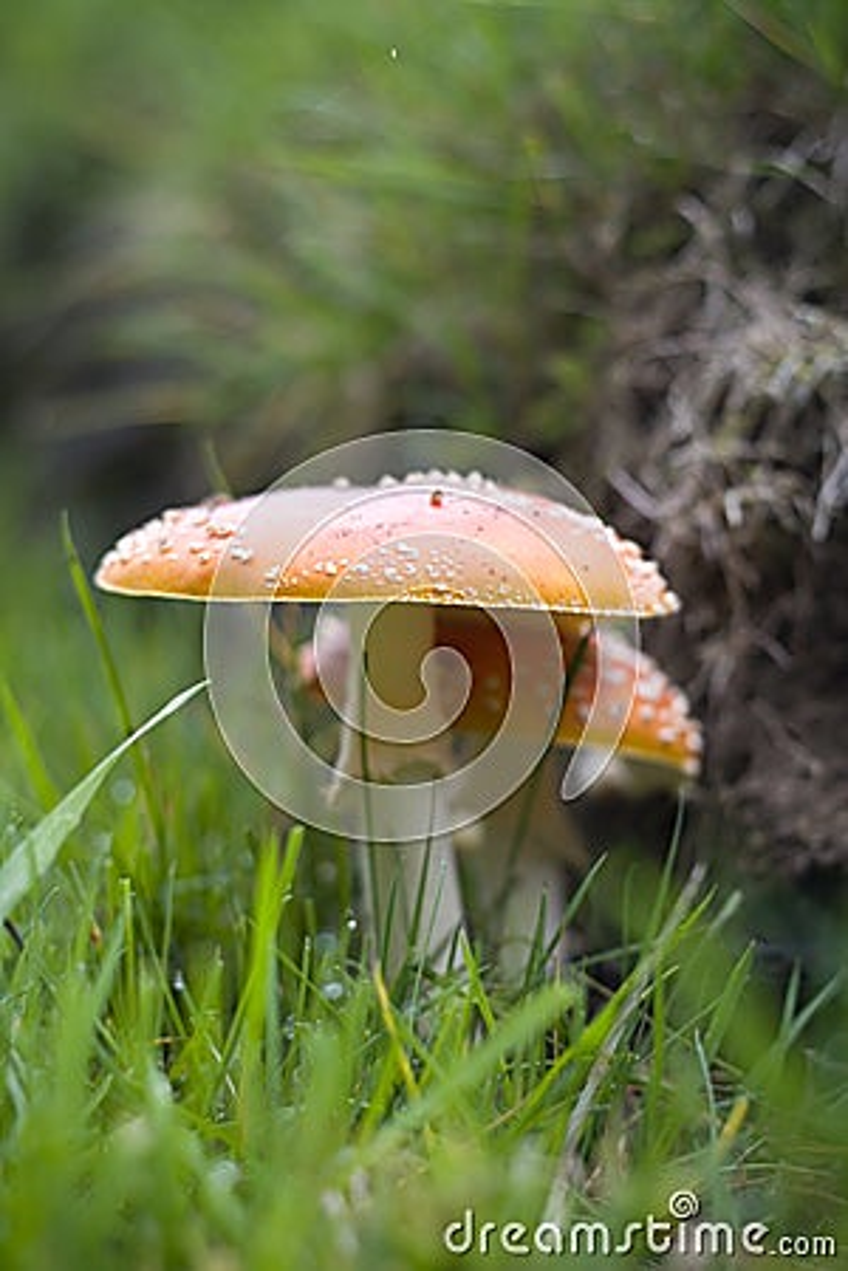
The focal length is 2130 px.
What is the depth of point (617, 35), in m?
0.665
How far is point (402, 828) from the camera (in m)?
0.517
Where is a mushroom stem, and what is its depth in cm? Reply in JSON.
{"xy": [385, 758], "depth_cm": 53.1}
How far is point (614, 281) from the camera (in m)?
0.680
